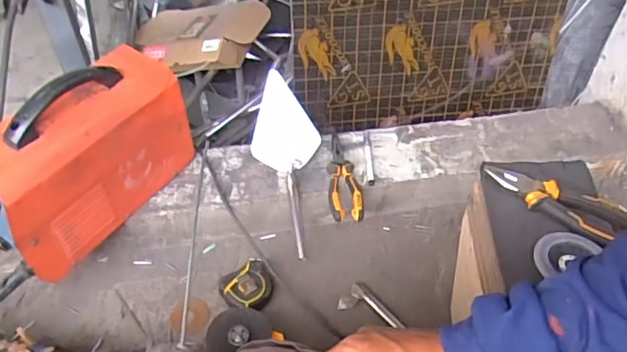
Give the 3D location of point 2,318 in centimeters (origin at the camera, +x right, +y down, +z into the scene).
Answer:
(-51.2, 23.4, 85.9)

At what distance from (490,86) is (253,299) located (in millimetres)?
671

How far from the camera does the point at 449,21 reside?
1.01m

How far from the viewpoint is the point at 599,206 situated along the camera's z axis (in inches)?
24.37

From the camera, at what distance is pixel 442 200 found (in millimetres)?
1005

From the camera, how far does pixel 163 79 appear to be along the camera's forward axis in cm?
79.9

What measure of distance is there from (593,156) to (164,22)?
1140 mm

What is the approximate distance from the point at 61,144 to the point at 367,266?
52.8 cm

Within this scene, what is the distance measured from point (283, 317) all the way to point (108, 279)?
12.42 inches

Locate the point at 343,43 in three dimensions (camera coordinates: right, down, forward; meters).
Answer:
(0.058, -0.255, 1.000)

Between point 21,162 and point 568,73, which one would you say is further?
point 568,73

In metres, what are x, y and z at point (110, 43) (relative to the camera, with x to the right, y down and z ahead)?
(-0.704, -0.461, 1.808)

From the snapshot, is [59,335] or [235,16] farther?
[235,16]

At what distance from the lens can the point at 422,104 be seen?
1.11 m

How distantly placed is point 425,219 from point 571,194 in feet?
1.26

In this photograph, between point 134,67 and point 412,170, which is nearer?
point 134,67

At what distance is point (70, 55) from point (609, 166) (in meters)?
1.08

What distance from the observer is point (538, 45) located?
1.08 meters

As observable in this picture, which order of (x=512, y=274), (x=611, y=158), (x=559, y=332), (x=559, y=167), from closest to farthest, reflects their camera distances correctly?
1. (x=559, y=332)
2. (x=512, y=274)
3. (x=559, y=167)
4. (x=611, y=158)

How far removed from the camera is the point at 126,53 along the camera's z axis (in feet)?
2.68

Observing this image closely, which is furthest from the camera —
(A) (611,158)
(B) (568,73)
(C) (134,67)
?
(B) (568,73)

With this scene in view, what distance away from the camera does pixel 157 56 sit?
1399 millimetres

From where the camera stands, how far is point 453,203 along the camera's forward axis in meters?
1.01
